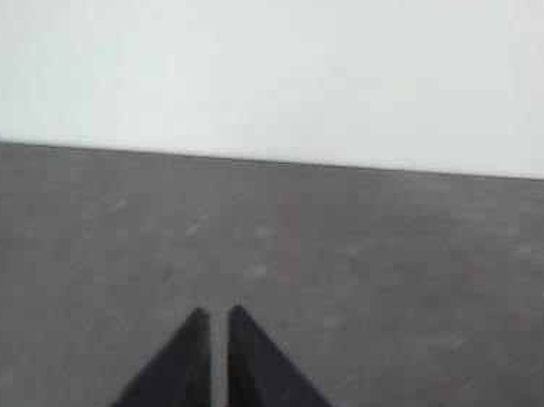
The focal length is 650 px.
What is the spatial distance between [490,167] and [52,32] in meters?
0.56

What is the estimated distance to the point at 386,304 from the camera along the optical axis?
1.689 feet

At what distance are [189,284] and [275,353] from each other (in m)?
0.39

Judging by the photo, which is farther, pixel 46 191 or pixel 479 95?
pixel 479 95

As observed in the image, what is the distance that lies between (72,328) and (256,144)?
40.1 cm

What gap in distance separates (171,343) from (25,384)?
0.29m

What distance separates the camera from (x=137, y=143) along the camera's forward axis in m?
0.74

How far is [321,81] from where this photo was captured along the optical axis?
29.54 inches

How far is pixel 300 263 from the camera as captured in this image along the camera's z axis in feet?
1.80

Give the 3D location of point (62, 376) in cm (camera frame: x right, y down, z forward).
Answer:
(-12.1, 10.0, 37.5)

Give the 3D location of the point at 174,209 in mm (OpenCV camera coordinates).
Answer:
(-91, 6, 606)

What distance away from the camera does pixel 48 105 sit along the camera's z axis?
0.70 m

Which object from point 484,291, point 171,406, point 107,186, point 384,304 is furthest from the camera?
point 107,186

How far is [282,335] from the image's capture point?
0.45 m

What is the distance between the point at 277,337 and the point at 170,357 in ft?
1.16

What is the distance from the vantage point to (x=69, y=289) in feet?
1.50

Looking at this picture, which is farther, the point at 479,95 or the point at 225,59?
the point at 479,95

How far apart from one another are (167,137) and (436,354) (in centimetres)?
40.4

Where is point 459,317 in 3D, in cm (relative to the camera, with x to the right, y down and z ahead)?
(14.1, 8.6, 51.5)

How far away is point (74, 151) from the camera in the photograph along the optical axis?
0.70 metres

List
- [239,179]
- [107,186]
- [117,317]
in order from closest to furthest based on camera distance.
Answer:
[117,317] < [107,186] < [239,179]

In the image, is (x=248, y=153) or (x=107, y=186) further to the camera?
(x=248, y=153)

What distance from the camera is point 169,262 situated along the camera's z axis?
51.4 centimetres
